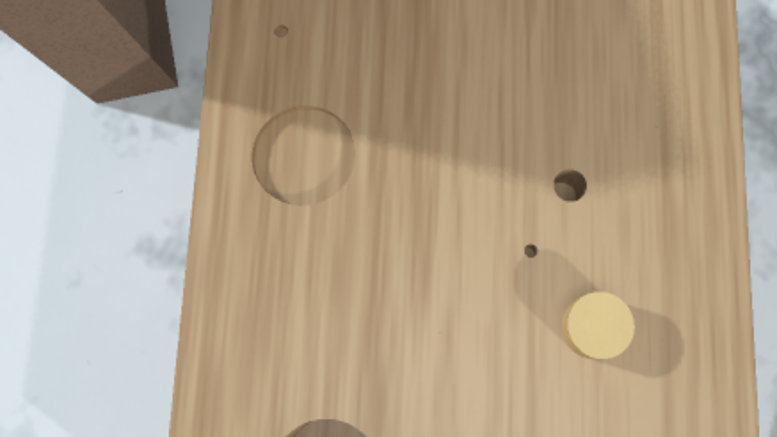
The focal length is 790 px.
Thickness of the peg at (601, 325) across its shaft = 2.3 centimeters
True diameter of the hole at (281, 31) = 0.5 centimeters
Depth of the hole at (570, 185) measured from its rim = 2.2 centimeters
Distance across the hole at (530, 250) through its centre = 0.5 centimeters
